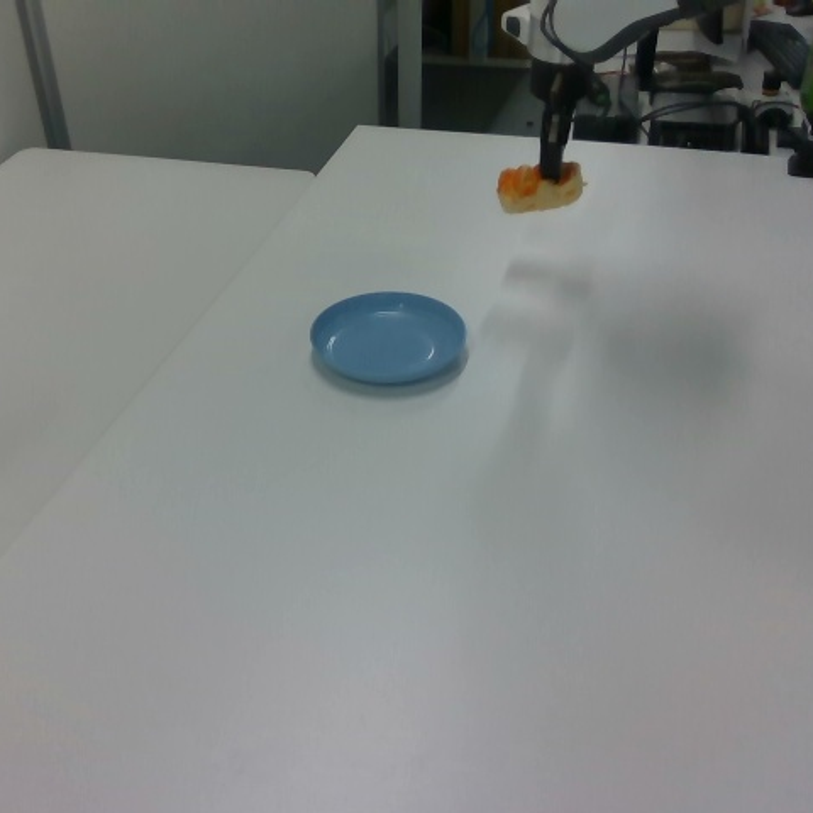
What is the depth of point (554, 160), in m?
1.324
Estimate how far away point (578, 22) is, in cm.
107.1
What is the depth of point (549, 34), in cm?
120.6
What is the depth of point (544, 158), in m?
1.317
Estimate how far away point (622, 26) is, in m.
1.052
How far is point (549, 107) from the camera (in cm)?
127.5
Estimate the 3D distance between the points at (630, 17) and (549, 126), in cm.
24.9
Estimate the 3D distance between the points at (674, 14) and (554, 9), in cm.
12.8
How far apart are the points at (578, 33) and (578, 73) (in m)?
0.171
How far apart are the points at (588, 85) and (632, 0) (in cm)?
23.5
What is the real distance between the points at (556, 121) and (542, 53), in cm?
9.1
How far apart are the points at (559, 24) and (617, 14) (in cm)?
6.3
